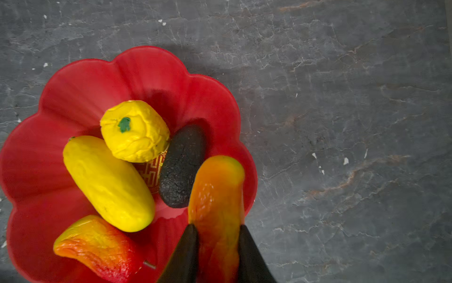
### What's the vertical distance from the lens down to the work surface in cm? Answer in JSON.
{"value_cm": 22.1}

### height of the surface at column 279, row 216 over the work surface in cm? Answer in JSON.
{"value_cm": 0.0}

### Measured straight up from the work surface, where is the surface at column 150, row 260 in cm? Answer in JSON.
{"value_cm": 3.2}

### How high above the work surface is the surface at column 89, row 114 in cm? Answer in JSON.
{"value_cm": 2.2}

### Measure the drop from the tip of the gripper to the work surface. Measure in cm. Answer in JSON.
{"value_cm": 12.2}

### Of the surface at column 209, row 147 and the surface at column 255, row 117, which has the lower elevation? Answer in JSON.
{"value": "surface at column 255, row 117"}

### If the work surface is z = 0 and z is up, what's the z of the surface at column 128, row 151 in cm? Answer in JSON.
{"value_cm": 6.2}

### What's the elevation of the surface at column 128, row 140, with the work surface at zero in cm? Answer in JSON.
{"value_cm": 6.5}

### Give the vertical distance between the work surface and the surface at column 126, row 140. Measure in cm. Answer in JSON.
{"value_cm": 6.5}

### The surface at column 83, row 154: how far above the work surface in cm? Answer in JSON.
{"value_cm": 5.3}

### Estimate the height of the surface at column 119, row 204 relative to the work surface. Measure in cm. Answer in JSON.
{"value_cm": 5.3}

